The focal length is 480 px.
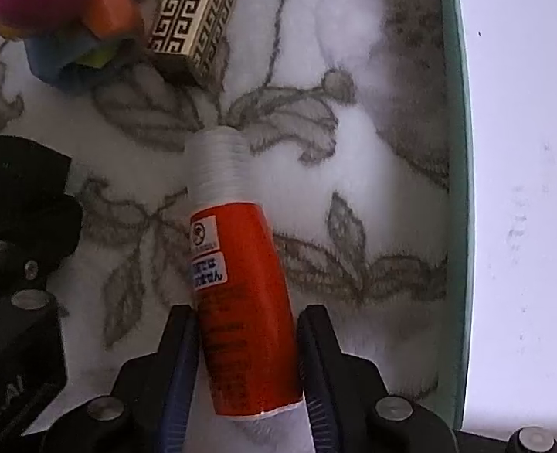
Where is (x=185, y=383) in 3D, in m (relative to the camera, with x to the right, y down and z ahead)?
(-0.019, 0.033, 0.096)

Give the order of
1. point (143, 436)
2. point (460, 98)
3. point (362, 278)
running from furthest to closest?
point (362, 278) > point (460, 98) > point (143, 436)

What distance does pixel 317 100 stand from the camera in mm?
138

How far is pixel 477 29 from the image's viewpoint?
5.22 inches

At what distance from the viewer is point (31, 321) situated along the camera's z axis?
69 mm

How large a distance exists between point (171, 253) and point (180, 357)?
4.6cm

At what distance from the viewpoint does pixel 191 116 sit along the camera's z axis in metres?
0.142

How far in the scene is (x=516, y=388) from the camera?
0.383ft

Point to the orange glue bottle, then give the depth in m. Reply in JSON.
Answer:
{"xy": [242, 308], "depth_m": 0.109}

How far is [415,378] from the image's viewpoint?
0.123 m

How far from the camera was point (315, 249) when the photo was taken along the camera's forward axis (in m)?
0.132

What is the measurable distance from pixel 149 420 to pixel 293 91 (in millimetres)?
101

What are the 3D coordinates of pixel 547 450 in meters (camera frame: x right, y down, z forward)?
(0.047, 0.039, 0.067)

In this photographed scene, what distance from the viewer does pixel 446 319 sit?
0.408 feet

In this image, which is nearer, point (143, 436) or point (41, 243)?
point (143, 436)

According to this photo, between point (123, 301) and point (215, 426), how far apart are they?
46mm

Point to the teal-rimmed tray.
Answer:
[455,269]

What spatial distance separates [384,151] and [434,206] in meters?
0.021
